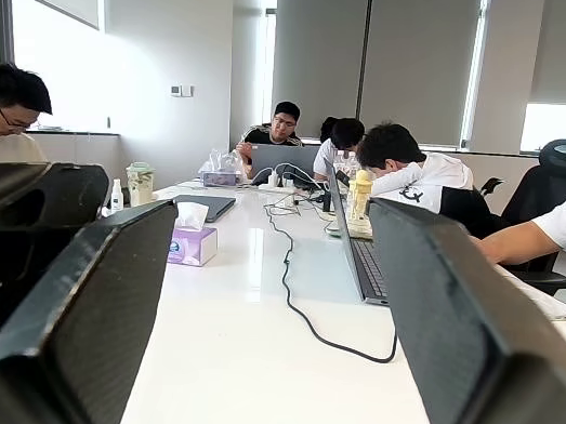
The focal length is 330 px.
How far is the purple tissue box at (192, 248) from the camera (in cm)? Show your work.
Physical size ≈ 7.2 cm
Edges: (192, 230), (192, 265)
Size in pixels = 265 − 230 = 35 px
Depth = focal length × physical size ÷ size in pixels = 330 × 7.2 ÷ 35 = 67.9 cm
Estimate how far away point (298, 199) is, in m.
1.445
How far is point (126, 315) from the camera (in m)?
0.067
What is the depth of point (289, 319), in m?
0.521
